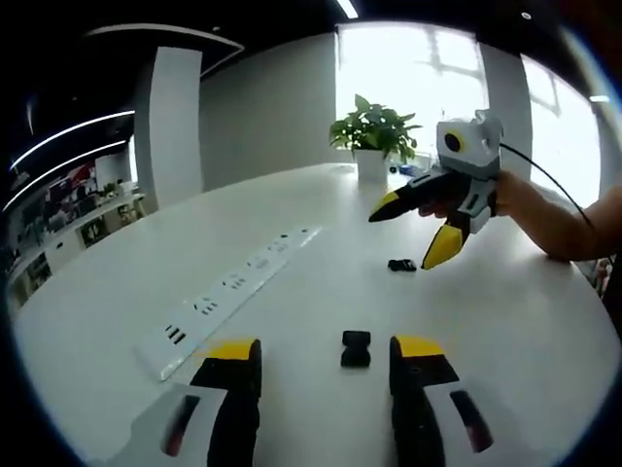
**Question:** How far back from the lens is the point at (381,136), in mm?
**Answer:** 662

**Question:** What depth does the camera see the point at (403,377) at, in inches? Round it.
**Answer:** 3

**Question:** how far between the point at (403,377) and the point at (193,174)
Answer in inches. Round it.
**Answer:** 96

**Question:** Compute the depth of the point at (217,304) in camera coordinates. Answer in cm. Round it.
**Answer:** 17

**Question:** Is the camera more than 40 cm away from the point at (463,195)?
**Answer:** no

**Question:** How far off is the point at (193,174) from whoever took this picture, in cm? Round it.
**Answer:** 187

